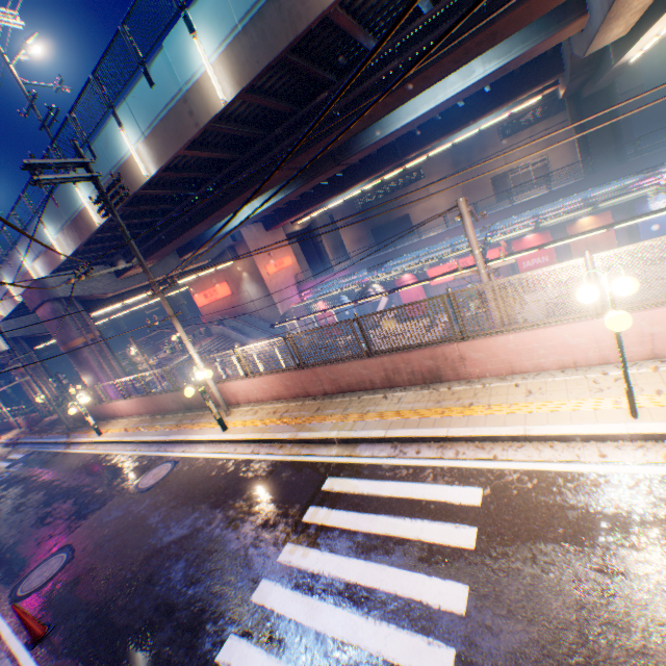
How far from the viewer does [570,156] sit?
126ft

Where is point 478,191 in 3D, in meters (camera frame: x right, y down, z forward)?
(19.21, -18.66, 44.06)

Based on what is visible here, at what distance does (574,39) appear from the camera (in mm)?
15117

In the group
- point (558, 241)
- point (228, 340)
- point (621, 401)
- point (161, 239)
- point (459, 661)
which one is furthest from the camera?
point (228, 340)

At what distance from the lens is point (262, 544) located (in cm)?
620

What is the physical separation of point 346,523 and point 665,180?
60.5ft

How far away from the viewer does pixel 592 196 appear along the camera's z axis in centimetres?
1791

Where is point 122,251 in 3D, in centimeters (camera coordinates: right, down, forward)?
(-1363, -528, 2153)

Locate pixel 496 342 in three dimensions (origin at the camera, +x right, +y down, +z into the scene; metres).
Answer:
(3.59, 0.22, 7.30)

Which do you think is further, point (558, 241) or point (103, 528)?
point (558, 241)

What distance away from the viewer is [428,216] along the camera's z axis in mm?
48281

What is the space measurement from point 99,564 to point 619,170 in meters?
32.4

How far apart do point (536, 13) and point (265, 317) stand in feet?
103

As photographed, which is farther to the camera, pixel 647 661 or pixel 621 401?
pixel 621 401

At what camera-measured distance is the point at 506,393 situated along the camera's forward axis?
22.9 ft

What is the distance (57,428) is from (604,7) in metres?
36.0

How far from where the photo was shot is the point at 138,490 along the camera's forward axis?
10.3m

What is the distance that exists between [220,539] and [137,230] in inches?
728

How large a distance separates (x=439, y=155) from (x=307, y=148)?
38.1 metres

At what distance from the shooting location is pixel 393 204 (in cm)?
5003

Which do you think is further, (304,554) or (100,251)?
(100,251)

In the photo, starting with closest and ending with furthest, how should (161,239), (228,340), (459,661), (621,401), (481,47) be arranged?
(459,661), (621,401), (481,47), (161,239), (228,340)

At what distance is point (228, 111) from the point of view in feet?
37.7
